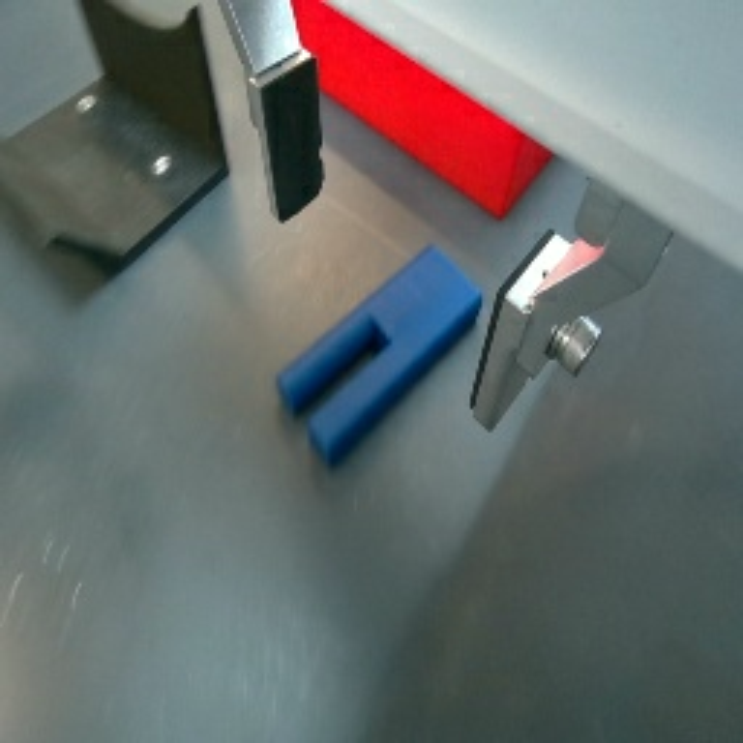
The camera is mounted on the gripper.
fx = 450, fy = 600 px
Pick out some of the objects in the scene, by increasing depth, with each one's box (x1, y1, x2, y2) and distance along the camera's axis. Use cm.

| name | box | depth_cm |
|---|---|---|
| blue U-shaped block | [279, 247, 482, 464] | 21.5 |
| red block | [293, 0, 551, 218] | 25.8 |
| black metal bracket | [0, 0, 226, 270] | 26.9 |

